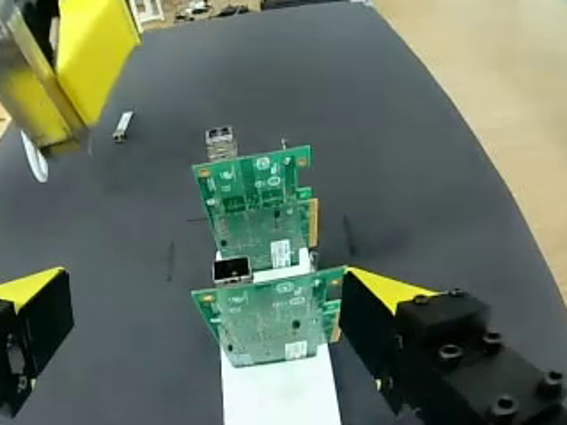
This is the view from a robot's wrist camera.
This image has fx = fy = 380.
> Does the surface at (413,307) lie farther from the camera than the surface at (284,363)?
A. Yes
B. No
B. No
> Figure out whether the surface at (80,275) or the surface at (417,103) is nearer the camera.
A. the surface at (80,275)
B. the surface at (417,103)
A. the surface at (80,275)
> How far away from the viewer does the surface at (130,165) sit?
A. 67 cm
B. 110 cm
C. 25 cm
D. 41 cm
D. 41 cm
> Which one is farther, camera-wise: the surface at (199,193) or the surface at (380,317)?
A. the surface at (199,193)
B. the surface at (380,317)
A. the surface at (199,193)
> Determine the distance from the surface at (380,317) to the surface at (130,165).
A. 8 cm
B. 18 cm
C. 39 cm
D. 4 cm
C. 39 cm
